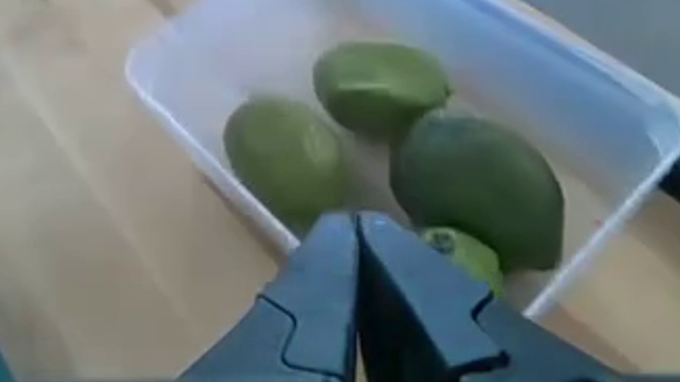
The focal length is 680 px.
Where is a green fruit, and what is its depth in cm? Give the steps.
Position in the image: (476, 184)
Edge pixels: (401, 143), (561, 229)
Span in the image = √((561 - 401)² + (229 - 143)²) = 182 px
Physical span ≈ 6.6 cm
Distance from the camera = focal length × physical span / span in the image = 680 × 6.6 / 182 = 24.7 cm
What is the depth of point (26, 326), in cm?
29.2
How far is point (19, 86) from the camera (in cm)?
37.6
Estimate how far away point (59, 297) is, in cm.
29.7
